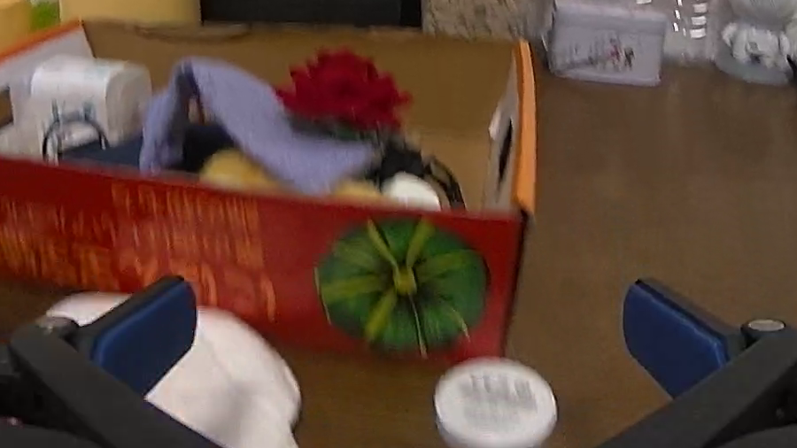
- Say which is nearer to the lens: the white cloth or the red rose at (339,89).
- That's the white cloth.
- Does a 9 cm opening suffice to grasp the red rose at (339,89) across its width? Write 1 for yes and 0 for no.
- 1
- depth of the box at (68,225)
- Around 23.1 cm.
